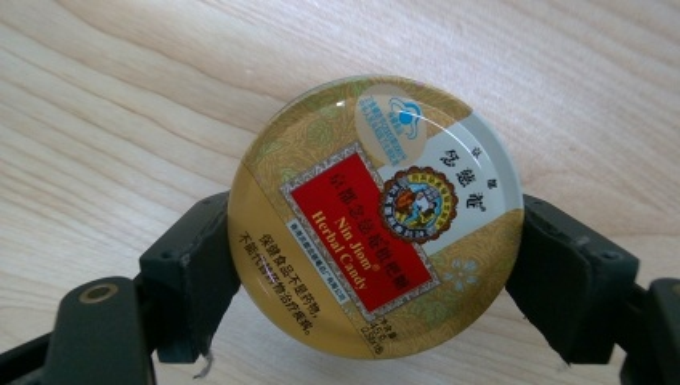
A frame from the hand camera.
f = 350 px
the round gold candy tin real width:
6.3 centimeters
